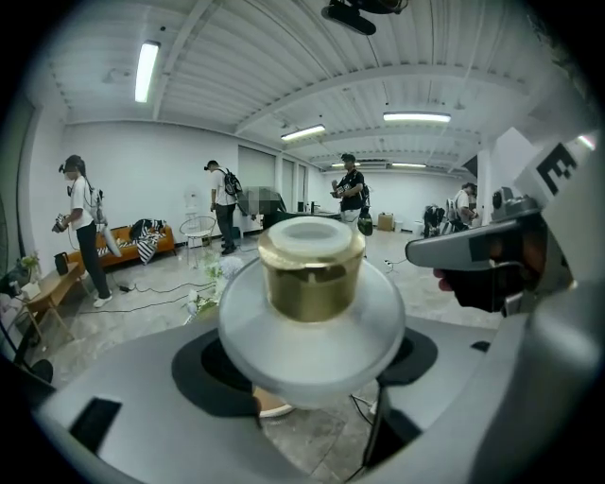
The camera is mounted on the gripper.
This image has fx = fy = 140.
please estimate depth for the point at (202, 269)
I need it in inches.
65.7in
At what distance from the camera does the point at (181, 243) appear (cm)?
245.7cm
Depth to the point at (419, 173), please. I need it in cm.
435.6cm
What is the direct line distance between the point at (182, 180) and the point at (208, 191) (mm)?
604mm
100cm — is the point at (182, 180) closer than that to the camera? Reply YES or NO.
NO
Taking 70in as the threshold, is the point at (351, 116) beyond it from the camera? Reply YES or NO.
YES
